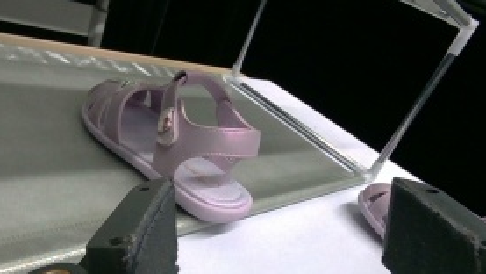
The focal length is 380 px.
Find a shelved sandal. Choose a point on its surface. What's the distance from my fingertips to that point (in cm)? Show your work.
Where the fingertips would meet: at (283, 201), depth ≈ 11.2 cm
Shelved sandal: at (134, 113), depth ≈ 32.0 cm
Ahead = object depth - fingertip depth = 32.0 - 11.2 = 20.8 cm
Right of the fingertips ≈ -10.6 cm
Down from the fingertips ≈ -6.1 cm
Distance = sqrt(ahead^2 + right^2 + down^2) = sqrt(20.8^2 + (-10.6)^2 + (-6.1)^2) = 24.1 cm
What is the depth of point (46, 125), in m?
0.276
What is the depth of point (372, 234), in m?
0.344
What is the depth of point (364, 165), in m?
0.499
